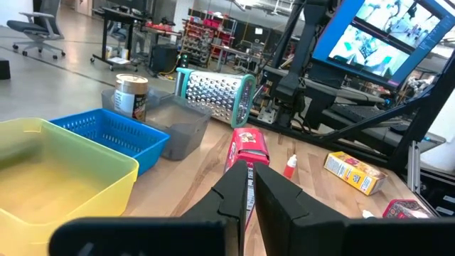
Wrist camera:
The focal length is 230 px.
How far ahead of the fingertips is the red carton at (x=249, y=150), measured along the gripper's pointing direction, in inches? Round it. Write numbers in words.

six inches

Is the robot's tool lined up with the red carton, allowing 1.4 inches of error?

no

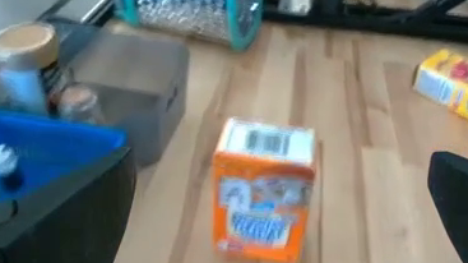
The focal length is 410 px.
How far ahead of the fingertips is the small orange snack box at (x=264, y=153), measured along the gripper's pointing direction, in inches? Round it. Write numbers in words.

six inches

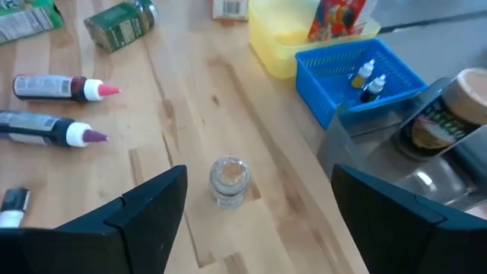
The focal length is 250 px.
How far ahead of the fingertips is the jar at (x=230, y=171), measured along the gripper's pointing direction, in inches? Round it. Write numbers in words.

four inches

